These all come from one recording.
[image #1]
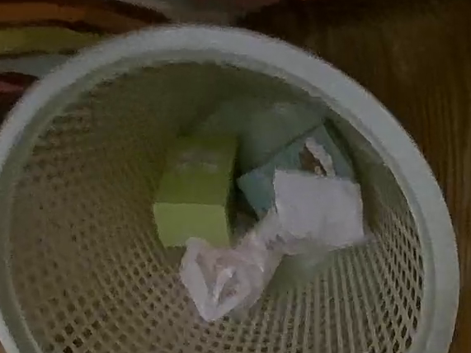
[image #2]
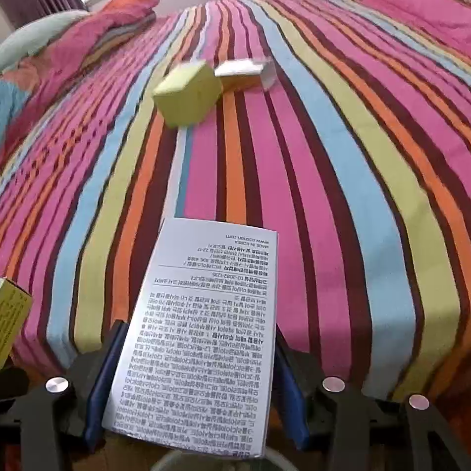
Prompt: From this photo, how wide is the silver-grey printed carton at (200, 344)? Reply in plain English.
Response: 4.7 centimetres, roughly.

